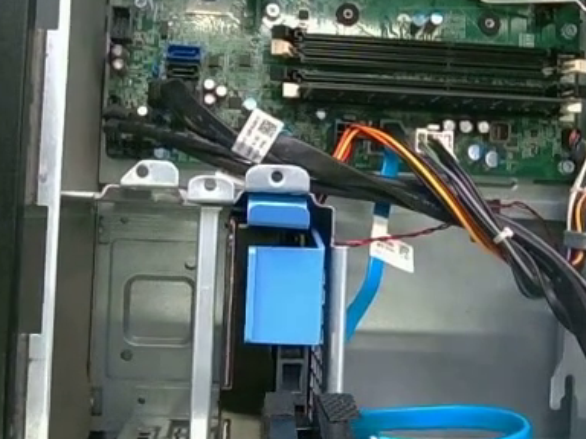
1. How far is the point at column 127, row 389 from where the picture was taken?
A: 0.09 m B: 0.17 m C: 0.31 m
C
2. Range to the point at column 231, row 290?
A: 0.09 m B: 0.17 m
B
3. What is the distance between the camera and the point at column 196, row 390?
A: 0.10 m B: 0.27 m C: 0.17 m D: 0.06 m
C
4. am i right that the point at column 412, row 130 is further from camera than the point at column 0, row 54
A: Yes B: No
A
